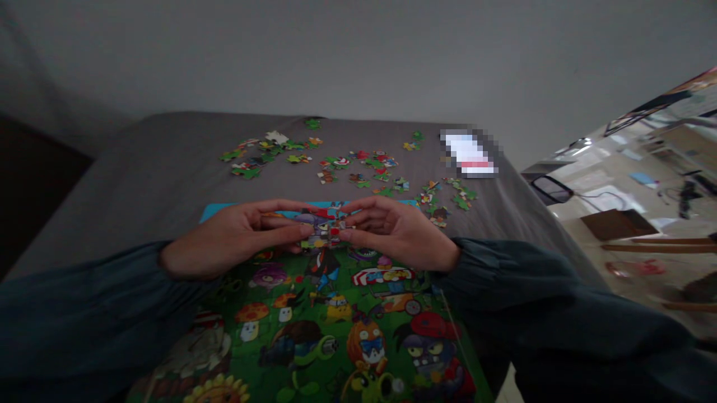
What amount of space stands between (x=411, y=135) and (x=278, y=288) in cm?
42.3

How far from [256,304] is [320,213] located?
13.9cm

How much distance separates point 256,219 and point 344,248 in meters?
0.112

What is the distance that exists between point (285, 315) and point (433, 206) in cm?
26.7

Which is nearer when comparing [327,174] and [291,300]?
[291,300]

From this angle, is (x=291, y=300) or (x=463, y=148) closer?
(x=291, y=300)

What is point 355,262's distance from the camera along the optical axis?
22.2 centimetres

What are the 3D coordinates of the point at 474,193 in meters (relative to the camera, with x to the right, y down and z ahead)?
(0.201, -0.022, 0.327)

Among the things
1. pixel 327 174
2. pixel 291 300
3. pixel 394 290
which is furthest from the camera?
pixel 327 174

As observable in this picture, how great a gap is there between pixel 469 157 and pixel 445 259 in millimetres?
325

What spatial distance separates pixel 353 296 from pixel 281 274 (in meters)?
0.087

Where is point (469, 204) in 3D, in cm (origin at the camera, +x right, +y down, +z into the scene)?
(18.4, 0.4, 31.2)

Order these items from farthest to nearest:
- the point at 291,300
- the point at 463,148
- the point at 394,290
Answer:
the point at 463,148, the point at 394,290, the point at 291,300

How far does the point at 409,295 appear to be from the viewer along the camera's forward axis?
0.693 feet

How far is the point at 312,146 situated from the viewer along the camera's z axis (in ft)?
1.069

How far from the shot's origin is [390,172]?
0.322m

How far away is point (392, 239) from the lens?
169mm

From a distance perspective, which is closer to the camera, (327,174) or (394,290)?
(394,290)

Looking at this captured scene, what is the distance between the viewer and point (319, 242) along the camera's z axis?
7.46 inches

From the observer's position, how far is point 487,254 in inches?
6.57

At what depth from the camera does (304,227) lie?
17.7cm

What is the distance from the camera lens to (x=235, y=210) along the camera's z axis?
0.163 m

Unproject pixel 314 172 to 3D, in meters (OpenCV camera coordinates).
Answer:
(-0.081, -0.065, 0.294)
